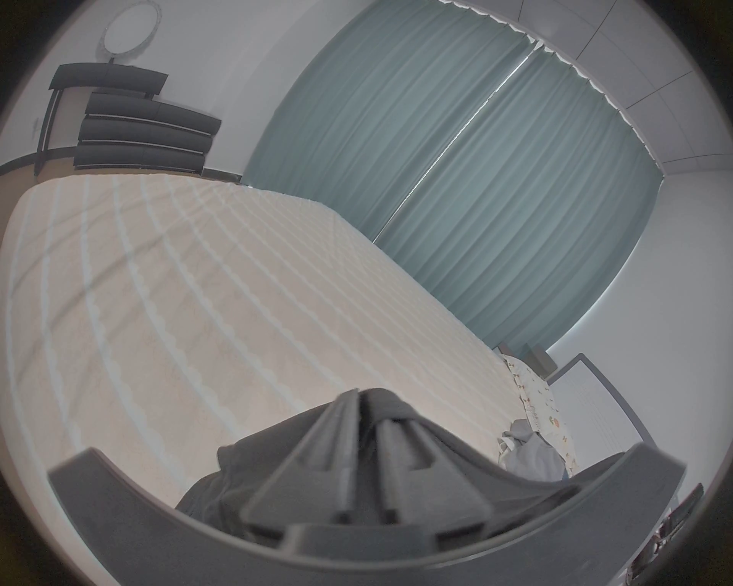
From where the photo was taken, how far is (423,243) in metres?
1.427

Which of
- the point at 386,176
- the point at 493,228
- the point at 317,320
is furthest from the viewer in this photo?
the point at 386,176

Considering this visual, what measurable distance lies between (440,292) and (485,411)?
1.067 m

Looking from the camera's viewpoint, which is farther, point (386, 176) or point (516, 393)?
point (386, 176)

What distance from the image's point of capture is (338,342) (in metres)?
0.368

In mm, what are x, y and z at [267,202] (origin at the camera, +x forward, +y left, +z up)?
(672, 376, 348)

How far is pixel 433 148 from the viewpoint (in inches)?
47.10

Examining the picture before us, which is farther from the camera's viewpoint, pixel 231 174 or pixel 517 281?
pixel 231 174

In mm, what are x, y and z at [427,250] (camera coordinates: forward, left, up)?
(1432, -458, 314)

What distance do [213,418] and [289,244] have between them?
470 millimetres

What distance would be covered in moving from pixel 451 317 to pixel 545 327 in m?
1.026

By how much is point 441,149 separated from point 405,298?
1184mm

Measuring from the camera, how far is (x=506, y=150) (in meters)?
1.025

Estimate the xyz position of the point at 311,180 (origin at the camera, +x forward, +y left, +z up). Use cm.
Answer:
(156.3, 47.6, 98.3)

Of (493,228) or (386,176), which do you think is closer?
(493,228)

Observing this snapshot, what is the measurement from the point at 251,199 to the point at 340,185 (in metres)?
1.074

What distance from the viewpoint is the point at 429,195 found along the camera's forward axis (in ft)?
4.306

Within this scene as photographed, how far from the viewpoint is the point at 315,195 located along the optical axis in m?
1.589

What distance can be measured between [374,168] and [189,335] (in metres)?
1.583

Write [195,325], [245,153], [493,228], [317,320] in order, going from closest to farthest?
[195,325] < [317,320] < [493,228] < [245,153]

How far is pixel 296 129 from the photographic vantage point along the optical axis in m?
1.455

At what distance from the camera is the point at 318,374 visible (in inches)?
11.25

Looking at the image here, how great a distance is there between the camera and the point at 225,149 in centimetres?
138.8
